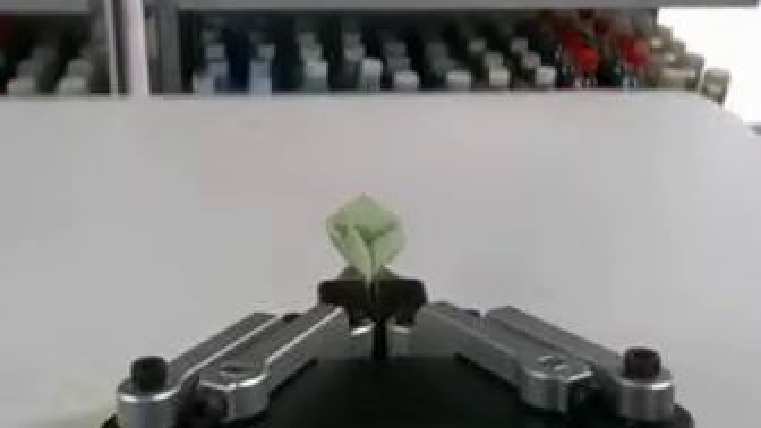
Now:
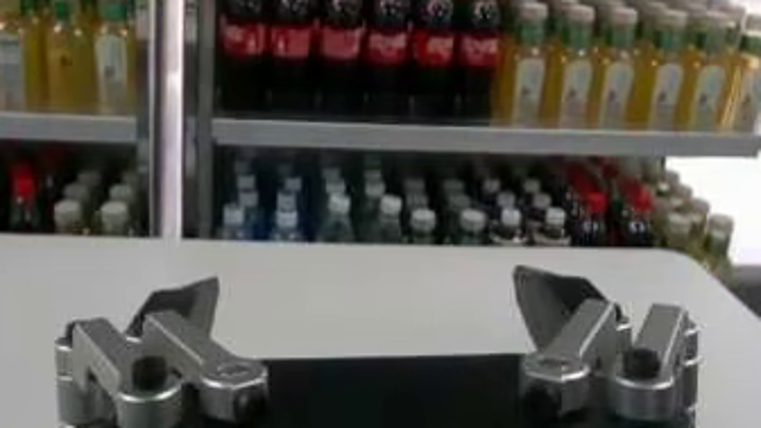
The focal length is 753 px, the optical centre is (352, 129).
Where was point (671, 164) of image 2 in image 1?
[664, 18]
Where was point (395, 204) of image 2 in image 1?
[375, 68]
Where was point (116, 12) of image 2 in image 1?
out of view
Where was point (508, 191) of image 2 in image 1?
[494, 51]
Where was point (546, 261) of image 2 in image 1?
[553, 106]
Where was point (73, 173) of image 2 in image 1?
[26, 49]
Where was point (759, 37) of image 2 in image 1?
out of view
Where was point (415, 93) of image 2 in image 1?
out of view
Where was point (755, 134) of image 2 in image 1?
out of view
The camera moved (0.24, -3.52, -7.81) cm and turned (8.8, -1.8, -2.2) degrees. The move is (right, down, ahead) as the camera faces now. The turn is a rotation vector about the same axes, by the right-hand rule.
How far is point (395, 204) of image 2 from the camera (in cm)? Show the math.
Match in image 1: (375, 68)
Lens distortion: small
With the camera's turn undone = (375, 68) rotated by (-8.8, 1.8, 2.2) degrees = (399, 185)
Shift in y = 185 - 204 = -19 px
Pixels from centre = 185 - 129 = 56 px
Depth = (focal length × move down - pixels from centre × move ahead) / shift = (753 × (-3.52) - 56 × (-7.81)) / (-19) = (-2650.56 - (-437.36)) / (-19) = -2213.2 / (-19) = 116.5 cm
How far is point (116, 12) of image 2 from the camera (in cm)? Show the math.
Match in image 1: out of view, so can't triangulate
Estimated depth ≈ 107.2 cm
